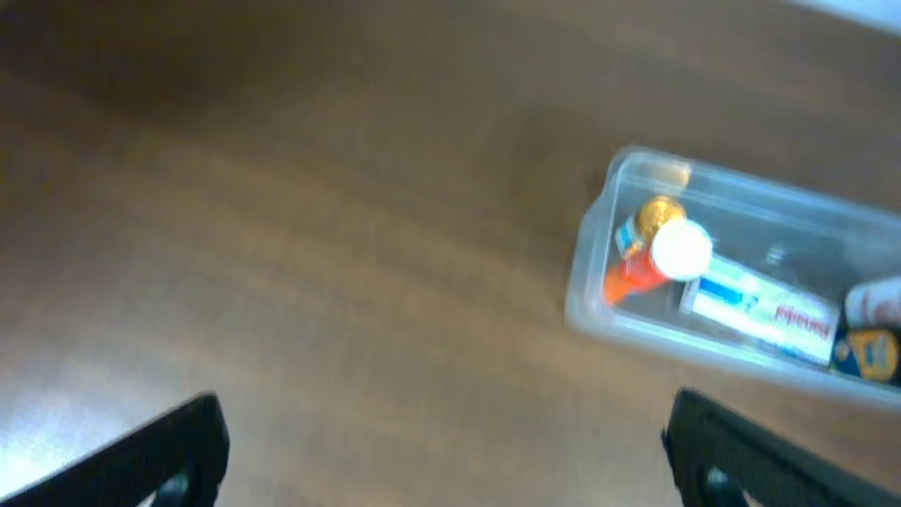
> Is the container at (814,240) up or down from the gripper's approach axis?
Down
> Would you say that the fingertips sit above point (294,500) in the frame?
Yes
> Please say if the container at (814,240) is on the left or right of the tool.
Right
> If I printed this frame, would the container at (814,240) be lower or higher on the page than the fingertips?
Higher
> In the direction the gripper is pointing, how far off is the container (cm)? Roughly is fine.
28 cm
